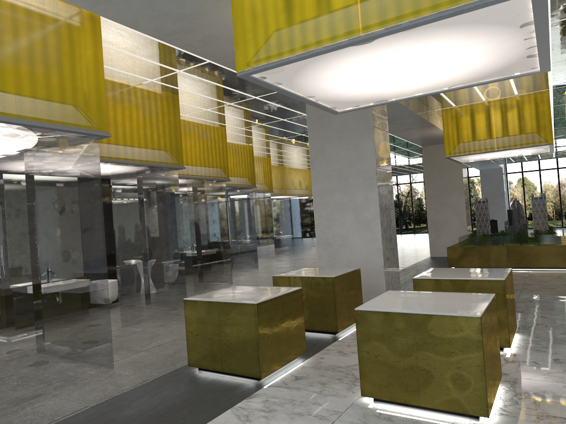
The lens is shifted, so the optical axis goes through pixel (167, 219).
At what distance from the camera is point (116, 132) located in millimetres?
11091

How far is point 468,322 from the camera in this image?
4949 millimetres

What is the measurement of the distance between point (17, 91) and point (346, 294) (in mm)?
7050

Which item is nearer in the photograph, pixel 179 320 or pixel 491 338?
pixel 491 338

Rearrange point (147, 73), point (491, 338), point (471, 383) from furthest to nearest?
point (147, 73) → point (491, 338) → point (471, 383)

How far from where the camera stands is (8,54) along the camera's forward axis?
6511mm

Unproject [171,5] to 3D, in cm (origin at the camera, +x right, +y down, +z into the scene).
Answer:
(5, -298, 657)

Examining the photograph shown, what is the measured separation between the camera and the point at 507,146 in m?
16.0

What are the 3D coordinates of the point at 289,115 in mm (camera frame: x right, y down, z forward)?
(4271, -3631, 16528)

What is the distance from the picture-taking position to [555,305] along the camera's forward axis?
408 inches

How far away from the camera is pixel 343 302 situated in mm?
9143

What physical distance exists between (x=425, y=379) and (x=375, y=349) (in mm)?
582

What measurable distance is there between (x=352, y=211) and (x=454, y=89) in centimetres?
464

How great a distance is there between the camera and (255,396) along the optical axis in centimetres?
617

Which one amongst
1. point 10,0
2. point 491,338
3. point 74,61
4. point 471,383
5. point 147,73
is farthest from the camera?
point 147,73

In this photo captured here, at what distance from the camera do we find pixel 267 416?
5.51 metres

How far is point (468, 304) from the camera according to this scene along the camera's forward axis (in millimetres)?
5498

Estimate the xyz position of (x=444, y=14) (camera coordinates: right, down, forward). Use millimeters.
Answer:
(2633, -1955, 4492)

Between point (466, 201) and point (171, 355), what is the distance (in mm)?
19811

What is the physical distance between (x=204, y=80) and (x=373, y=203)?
5.11 m

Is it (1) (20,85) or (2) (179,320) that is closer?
(1) (20,85)

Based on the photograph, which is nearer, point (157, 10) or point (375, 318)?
point (375, 318)

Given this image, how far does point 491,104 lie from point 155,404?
54.0ft
